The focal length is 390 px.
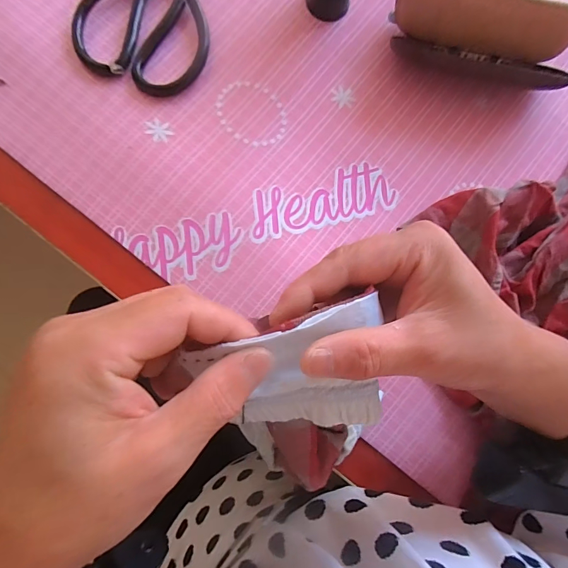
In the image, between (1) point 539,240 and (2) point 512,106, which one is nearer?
(1) point 539,240

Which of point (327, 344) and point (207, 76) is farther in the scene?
point (207, 76)

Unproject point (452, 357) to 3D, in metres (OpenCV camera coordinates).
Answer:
(0.071, 0.031, 0.158)

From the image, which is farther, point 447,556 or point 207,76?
point 207,76

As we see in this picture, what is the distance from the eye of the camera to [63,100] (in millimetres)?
353

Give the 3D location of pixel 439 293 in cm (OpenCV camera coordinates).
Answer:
(6.8, 0.4, 16.7)

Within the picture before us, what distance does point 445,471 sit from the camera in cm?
30.7

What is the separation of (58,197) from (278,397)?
0.279 m

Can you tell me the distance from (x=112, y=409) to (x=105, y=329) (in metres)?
0.028

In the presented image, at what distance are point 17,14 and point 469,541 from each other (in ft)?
1.751

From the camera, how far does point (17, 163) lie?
0.347m

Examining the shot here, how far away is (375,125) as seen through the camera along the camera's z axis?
0.357 meters

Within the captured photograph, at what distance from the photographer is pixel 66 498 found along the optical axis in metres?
0.126

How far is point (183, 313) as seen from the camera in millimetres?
147

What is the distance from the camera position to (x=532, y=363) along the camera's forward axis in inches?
7.03

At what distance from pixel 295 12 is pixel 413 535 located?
1.417 feet

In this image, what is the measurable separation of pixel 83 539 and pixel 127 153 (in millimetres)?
296

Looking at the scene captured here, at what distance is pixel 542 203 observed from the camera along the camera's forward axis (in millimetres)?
297

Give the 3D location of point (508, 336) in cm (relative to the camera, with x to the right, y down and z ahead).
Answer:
(10.3, 2.4, 17.1)

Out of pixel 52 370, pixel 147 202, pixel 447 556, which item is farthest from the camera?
pixel 147 202

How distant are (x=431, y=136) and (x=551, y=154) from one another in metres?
0.116

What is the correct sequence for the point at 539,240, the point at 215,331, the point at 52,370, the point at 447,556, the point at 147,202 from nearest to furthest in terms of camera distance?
the point at 52,370 < the point at 215,331 < the point at 447,556 < the point at 539,240 < the point at 147,202

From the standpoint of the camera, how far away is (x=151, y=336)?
141 millimetres
